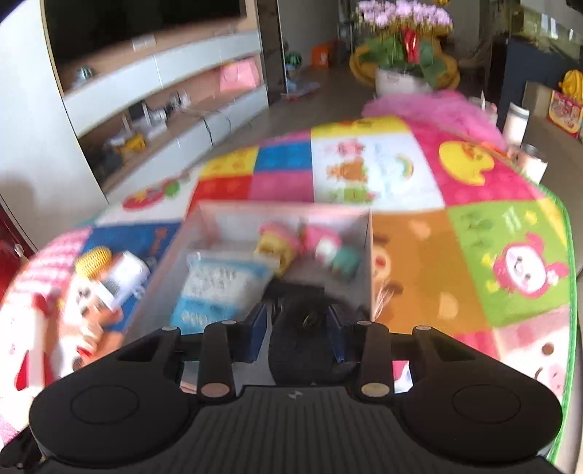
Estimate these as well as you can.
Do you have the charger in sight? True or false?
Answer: false
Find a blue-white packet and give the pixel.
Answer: 218,288
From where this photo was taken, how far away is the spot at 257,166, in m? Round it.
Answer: From where the picture was taken, the spot at 257,166 is about 0.45 m away.
